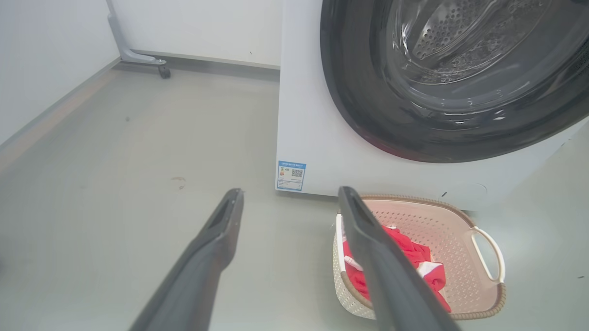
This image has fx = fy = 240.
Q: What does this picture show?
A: A gripper's two dark fingers reach over a pale floor, near a basket holding red and white cloth in front of a white front-loading washing machine.
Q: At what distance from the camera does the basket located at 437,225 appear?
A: 52.8 centimetres
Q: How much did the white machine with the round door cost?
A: I can't tell its price from the photo.
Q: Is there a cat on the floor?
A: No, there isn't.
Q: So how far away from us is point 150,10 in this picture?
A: 94.4 centimetres
